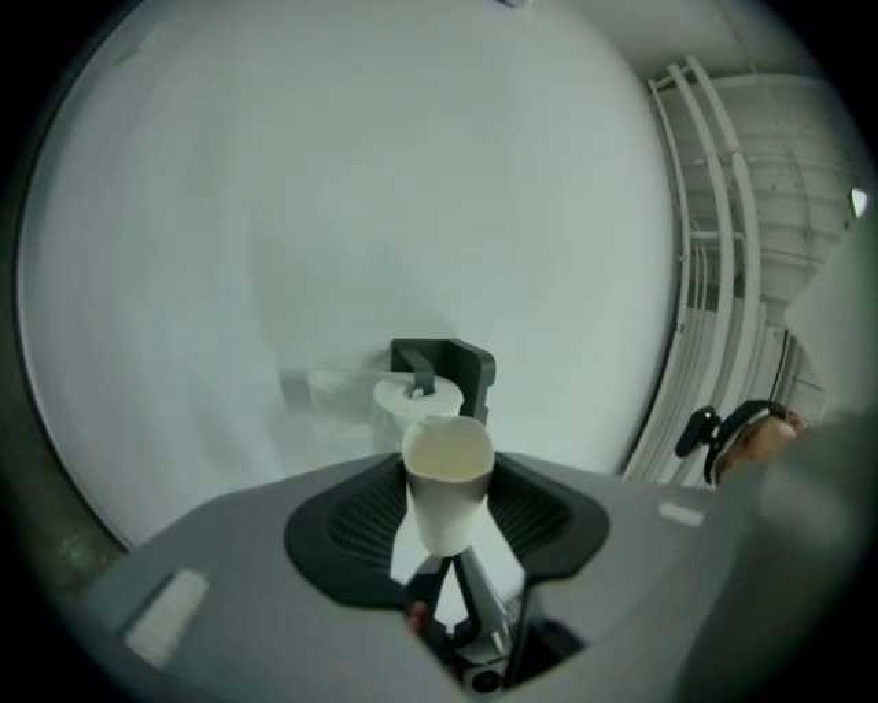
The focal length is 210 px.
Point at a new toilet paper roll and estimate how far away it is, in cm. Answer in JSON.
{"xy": [398, 411], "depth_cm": 17.2}
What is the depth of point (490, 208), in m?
0.249
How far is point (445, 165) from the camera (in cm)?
21.7
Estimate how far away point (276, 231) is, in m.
0.176
